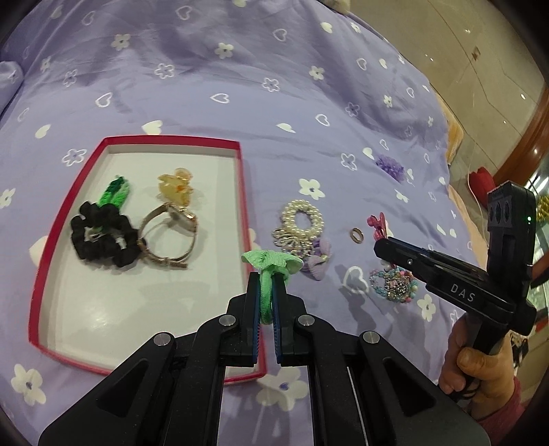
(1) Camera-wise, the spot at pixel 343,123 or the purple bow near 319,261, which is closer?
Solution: The purple bow near 319,261.
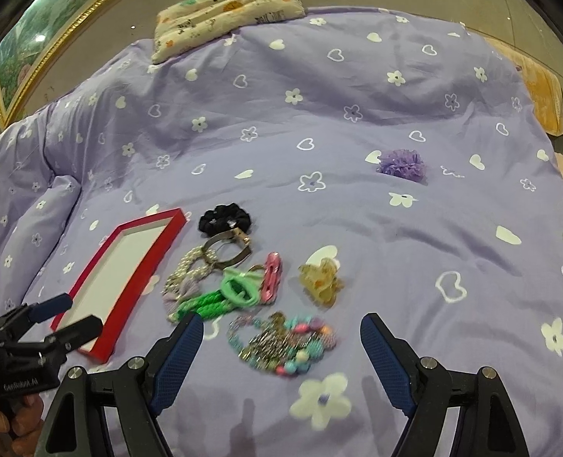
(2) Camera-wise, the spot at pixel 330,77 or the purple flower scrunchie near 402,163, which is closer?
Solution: The purple flower scrunchie near 402,163.
